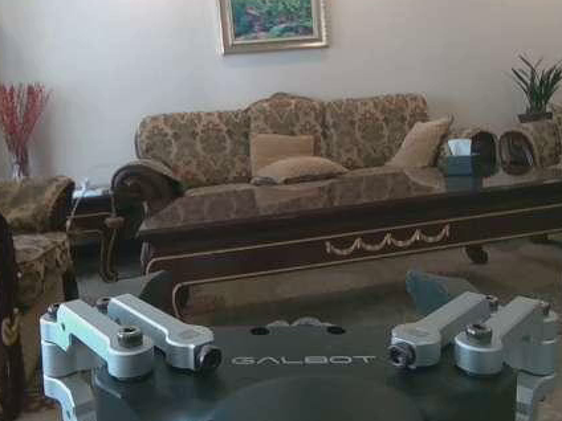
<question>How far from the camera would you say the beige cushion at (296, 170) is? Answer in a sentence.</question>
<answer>From where the picture was taken, the beige cushion at (296, 170) is about 301.3cm away.</answer>
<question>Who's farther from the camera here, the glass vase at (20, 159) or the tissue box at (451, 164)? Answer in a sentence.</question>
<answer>For the glass vase at (20, 159) versus the tissue box at (451, 164), the deeper object is the glass vase.</answer>
